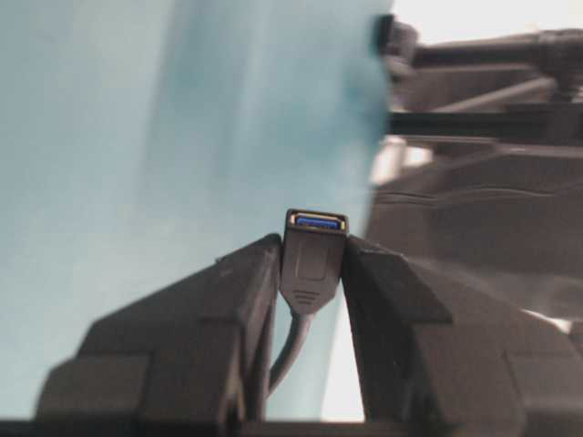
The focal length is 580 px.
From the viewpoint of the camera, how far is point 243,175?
0.40 m

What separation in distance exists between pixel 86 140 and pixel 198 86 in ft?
0.28

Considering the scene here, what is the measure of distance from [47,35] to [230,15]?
13.1 cm

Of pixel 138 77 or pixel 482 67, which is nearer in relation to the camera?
pixel 138 77

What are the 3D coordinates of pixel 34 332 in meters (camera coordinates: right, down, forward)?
(-0.121, 0.058, 0.284)

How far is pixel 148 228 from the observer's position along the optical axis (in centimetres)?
33.4

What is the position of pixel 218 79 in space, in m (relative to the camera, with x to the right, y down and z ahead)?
(-0.040, -0.085, 0.364)

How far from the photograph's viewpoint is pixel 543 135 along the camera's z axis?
425 millimetres

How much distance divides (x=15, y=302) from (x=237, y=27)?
0.21 metres

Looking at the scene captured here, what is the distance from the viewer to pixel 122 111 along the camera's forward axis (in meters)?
0.31

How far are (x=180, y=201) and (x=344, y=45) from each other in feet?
0.71

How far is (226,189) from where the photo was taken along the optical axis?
38.7cm

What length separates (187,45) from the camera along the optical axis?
1.110ft

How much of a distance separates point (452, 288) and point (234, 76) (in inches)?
11.82

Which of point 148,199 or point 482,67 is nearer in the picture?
point 148,199

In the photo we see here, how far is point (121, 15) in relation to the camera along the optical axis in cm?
29.7

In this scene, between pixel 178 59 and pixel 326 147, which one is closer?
pixel 178 59

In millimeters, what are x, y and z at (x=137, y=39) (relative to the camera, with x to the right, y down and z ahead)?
(-77, -94, 308)

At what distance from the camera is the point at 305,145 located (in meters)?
0.46

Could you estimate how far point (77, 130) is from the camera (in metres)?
0.29

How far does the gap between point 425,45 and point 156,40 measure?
29.6 centimetres
